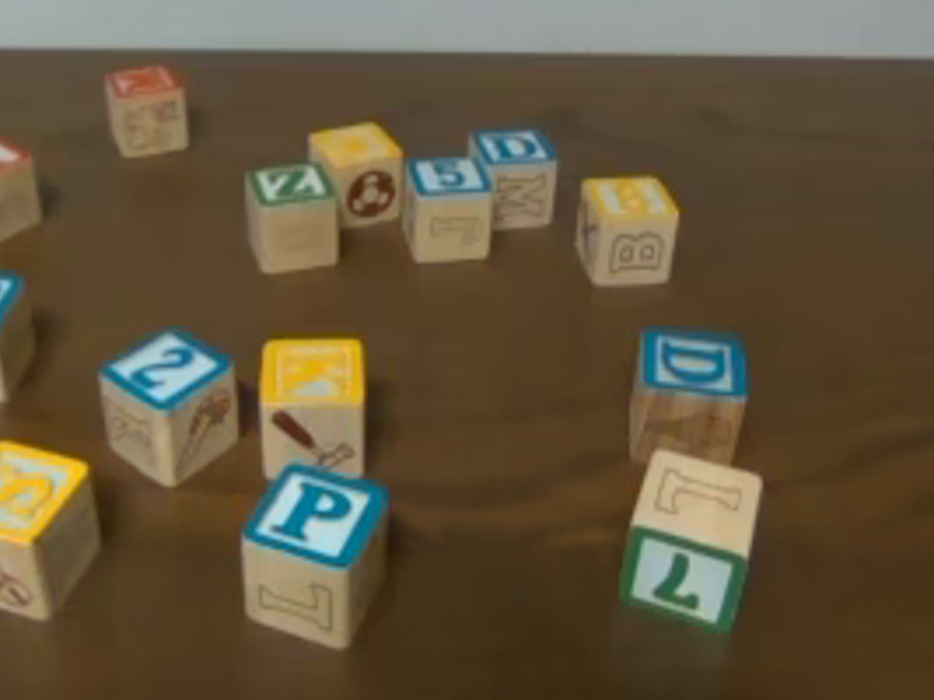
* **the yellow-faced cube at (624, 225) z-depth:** 425 millimetres
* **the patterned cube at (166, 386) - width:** 43 millimetres
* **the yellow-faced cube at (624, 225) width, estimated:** 35 millimetres
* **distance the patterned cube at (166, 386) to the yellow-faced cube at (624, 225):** 185 millimetres
